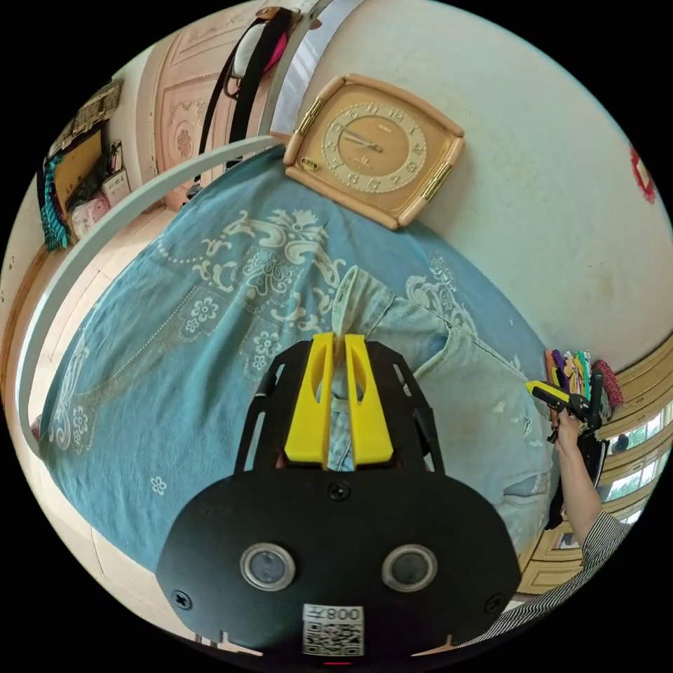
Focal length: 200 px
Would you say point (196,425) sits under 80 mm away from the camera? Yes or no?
No.

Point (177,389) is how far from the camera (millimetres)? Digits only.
173

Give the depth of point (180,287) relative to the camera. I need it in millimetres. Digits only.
210

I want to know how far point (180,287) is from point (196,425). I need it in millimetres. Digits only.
179

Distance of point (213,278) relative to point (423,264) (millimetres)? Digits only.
432

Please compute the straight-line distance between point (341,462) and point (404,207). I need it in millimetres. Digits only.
518

